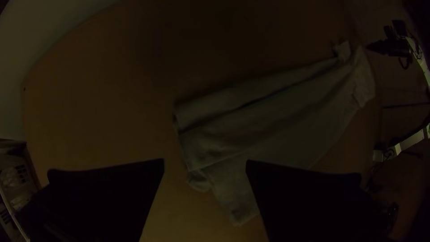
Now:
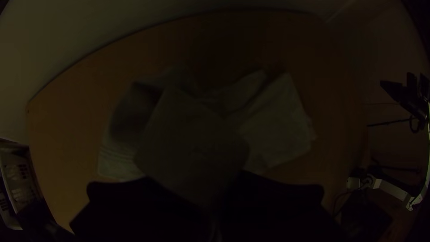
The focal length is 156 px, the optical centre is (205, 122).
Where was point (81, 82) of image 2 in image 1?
[123, 26]
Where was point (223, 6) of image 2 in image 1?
out of view
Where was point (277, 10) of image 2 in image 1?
out of view
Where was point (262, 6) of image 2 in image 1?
out of view
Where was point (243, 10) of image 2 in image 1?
out of view
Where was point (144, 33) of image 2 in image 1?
out of view
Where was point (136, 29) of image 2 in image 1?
out of view
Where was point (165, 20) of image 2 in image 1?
out of view
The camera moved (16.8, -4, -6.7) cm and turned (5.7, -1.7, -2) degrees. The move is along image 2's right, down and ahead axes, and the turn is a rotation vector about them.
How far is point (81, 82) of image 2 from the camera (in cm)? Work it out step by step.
Match in image 1: (123, 26)
Lens distortion: too large to triangulate
Depth by eye ≈ 26.0 cm
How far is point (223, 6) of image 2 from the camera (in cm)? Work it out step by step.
Match in image 1: out of view, so can't triangulate
Depth by eye ≈ 33.8 cm
